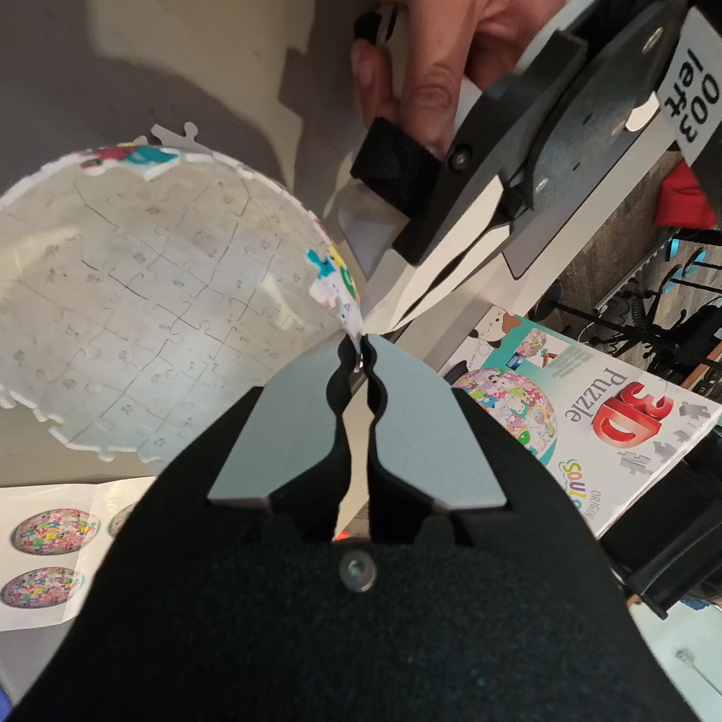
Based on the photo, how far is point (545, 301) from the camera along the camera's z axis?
1.65 meters

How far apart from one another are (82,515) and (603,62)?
35.3cm

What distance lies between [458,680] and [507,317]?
0.33 m

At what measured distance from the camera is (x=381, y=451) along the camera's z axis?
0.07m

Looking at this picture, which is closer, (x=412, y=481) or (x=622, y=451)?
(x=412, y=481)

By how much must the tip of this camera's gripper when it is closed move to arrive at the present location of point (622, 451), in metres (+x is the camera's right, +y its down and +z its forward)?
(0.195, 0.077, 0.082)

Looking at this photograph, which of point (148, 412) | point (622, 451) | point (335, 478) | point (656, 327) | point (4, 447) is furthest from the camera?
point (656, 327)

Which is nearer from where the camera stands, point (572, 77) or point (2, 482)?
point (572, 77)

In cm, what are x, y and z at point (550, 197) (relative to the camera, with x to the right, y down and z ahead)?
(8.8, -7.5, 14.0)

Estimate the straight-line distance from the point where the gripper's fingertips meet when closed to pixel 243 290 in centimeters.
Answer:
8.3

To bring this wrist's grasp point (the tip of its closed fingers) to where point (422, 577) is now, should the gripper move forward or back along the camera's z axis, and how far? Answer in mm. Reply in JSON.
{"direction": "back", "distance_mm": 95}

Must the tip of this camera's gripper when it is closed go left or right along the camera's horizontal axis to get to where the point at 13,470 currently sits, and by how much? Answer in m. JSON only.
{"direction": "left", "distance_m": 0.206}

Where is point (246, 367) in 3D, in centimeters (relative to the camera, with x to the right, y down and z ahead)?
(-7.0, 0.4, 18.5)

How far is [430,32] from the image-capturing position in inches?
4.06

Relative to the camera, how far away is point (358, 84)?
0.469ft

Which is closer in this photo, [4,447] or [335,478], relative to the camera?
[335,478]

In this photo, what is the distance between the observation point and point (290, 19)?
0.472 ft

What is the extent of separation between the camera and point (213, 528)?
0.06 metres

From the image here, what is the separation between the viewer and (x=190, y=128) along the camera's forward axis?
144 millimetres

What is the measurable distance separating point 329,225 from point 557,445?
249 millimetres

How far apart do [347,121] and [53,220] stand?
0.15 metres

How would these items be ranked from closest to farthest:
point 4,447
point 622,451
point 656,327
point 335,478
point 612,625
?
1. point 612,625
2. point 335,478
3. point 4,447
4. point 622,451
5. point 656,327

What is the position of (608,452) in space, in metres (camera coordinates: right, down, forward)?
(0.188, 0.069, 0.230)

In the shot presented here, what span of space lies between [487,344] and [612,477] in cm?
15.3

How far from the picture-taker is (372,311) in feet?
0.46

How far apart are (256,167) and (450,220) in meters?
0.12

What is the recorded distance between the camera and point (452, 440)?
7.7 cm
